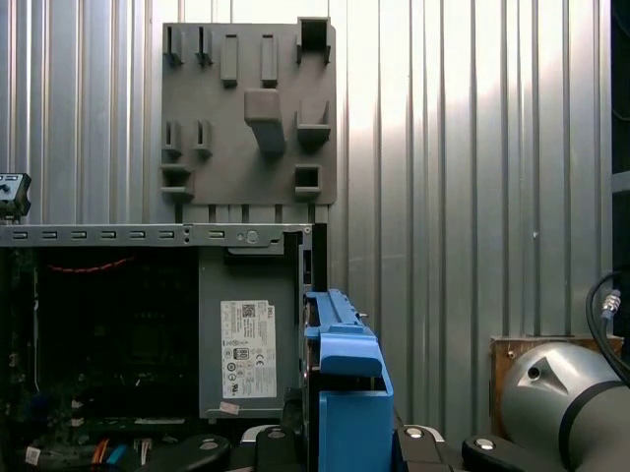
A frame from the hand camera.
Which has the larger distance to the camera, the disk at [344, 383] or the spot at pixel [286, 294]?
The spot at pixel [286, 294].
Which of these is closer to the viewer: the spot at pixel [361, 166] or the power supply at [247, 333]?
The power supply at [247, 333].
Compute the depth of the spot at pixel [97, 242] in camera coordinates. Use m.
0.29 meters.
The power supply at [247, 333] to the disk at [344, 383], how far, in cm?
21 centimeters.
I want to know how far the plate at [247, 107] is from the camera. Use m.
0.32 meters.
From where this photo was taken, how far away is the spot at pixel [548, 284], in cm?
48 centimeters.
